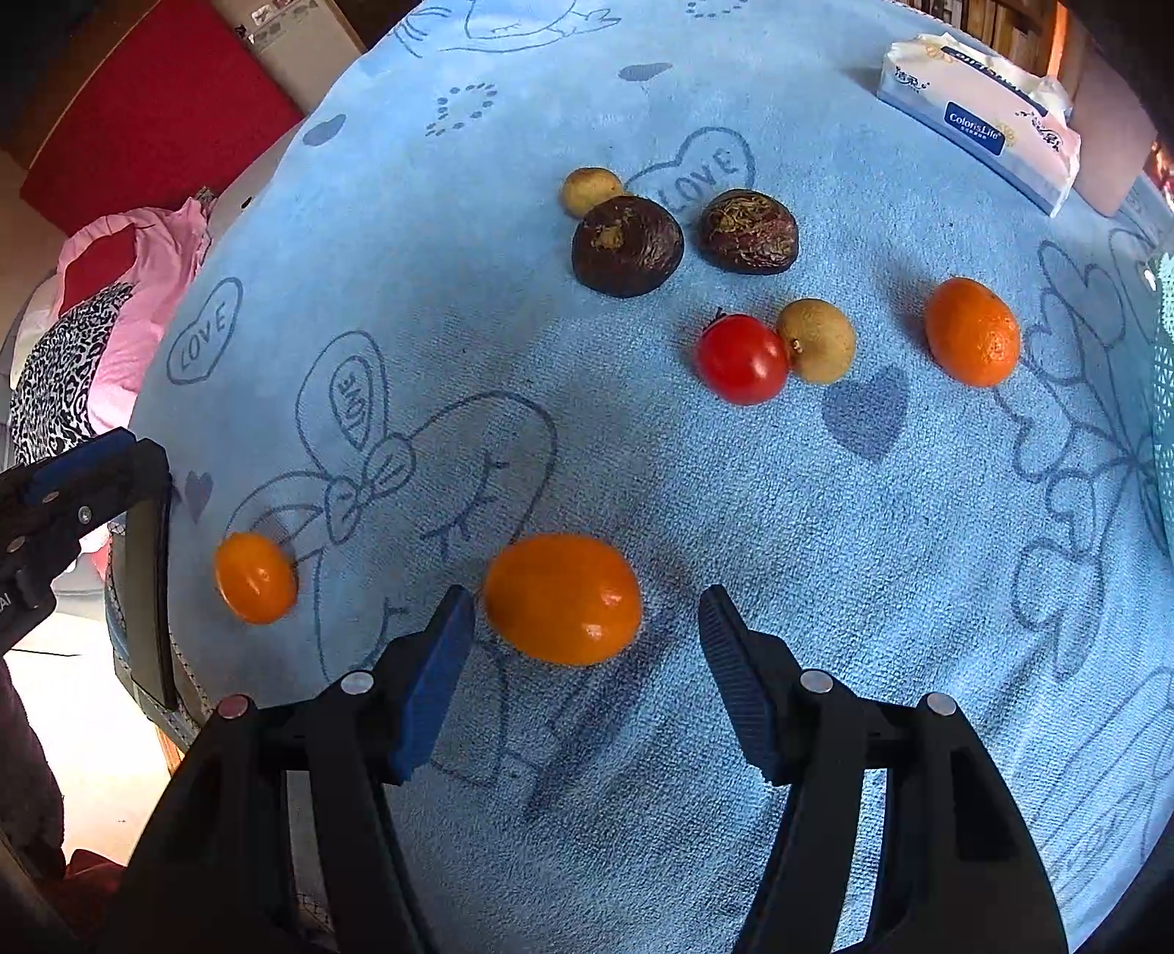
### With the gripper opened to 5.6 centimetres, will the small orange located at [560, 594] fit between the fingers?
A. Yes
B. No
A

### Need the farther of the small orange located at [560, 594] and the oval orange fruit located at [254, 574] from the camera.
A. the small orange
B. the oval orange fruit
B

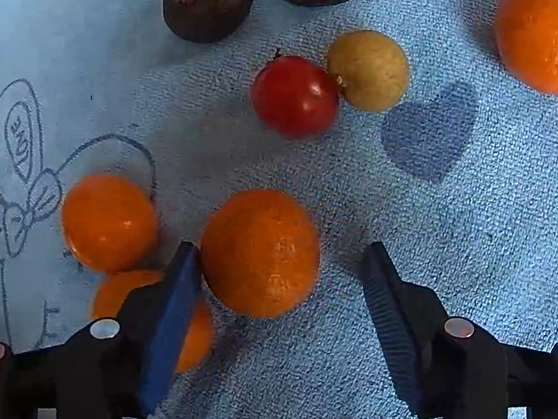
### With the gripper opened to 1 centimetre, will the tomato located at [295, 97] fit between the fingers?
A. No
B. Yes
A

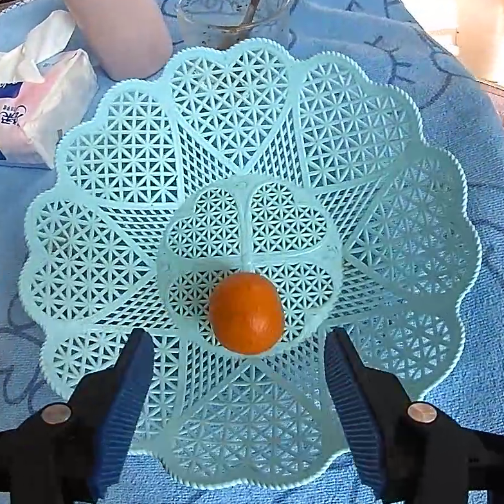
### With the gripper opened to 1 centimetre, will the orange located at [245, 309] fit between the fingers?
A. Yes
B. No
B

